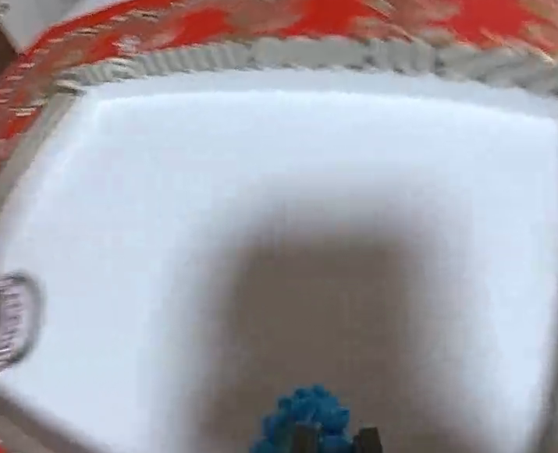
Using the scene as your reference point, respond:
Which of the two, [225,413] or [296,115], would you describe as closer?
[225,413]

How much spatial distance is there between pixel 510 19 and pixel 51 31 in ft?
1.62

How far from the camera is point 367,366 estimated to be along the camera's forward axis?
167mm

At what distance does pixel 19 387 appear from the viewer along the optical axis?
216 millimetres

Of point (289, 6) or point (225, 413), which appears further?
point (289, 6)

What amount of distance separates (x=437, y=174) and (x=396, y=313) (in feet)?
0.23

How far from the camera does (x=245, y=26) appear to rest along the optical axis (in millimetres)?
335

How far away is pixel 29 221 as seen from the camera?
11.30 inches

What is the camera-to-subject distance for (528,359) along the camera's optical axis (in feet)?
0.49

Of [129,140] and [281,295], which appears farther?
[129,140]

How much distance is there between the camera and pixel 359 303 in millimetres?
182

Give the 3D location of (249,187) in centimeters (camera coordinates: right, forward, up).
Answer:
(-1.5, 23.3, 1.9)

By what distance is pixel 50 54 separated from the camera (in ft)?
1.48

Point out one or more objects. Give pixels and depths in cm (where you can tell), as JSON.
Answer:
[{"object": "tray", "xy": [334, 58], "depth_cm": 23.5}, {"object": "blue beaded bracelet", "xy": [306, 409]}]

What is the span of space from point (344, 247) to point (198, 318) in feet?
0.23

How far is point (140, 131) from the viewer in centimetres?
29.3

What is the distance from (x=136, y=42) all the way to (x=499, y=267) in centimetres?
34.5

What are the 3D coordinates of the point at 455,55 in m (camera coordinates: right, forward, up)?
(0.078, 0.202, 0.083)
